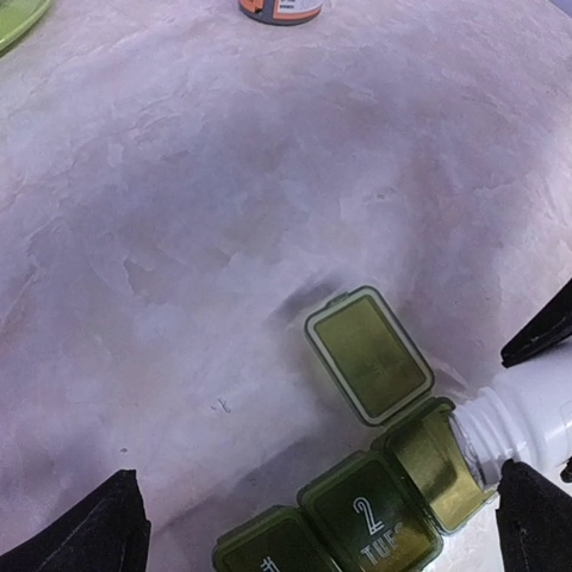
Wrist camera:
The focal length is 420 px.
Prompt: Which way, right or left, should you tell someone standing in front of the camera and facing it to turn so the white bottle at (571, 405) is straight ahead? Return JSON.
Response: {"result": "left"}

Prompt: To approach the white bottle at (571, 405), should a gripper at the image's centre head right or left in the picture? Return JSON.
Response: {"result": "right"}

